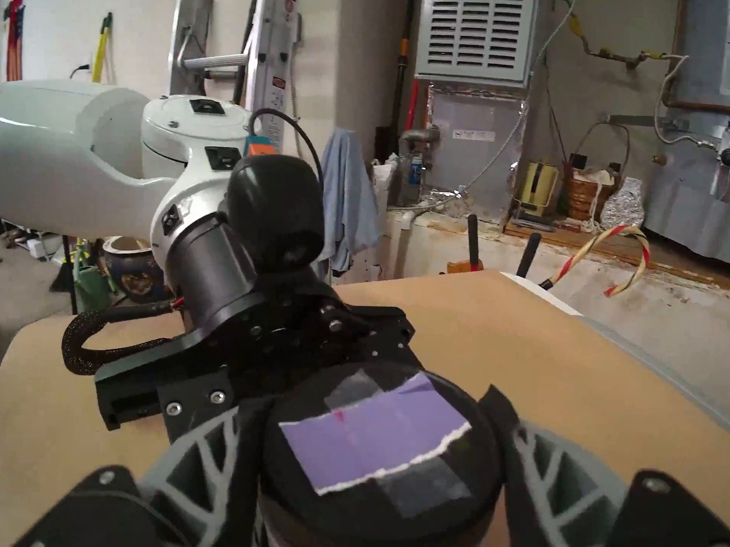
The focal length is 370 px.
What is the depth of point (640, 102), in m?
1.394
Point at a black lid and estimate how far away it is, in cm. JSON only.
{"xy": [353, 530], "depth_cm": 7.8}
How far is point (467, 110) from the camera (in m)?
1.251
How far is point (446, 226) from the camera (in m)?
1.288
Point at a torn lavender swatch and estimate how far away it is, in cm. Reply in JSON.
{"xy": [373, 438], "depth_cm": 9.8}
